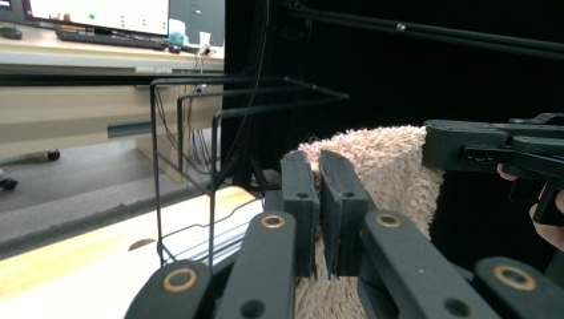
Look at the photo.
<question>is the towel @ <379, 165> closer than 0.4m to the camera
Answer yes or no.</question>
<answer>Yes</answer>
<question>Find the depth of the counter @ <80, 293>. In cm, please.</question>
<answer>Approx. 34.5cm</answer>
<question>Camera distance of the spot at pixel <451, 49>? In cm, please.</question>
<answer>Approx. 93.6cm</answer>
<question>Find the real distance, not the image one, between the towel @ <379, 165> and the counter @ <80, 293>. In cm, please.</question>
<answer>Approx. 38.4cm</answer>
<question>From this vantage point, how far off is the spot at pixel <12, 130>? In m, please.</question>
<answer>Approx. 1.092m</answer>
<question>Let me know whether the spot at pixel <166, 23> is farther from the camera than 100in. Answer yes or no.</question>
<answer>No</answer>
